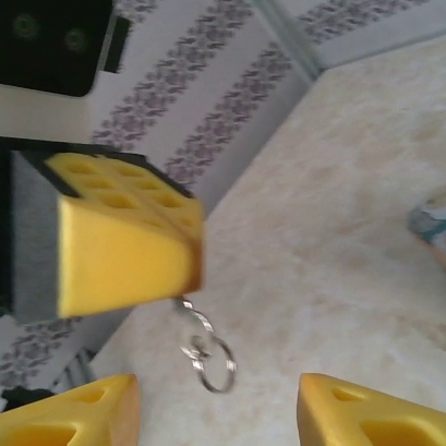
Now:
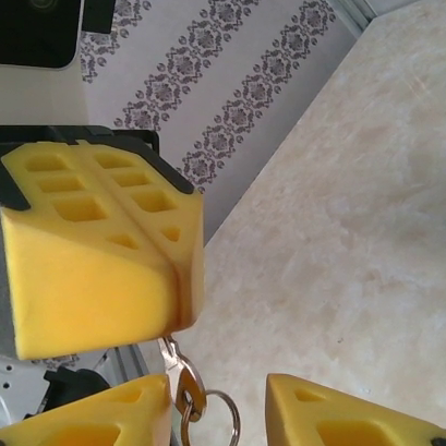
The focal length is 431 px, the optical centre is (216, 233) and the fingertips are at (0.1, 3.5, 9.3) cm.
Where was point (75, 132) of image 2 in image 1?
[92, 149]
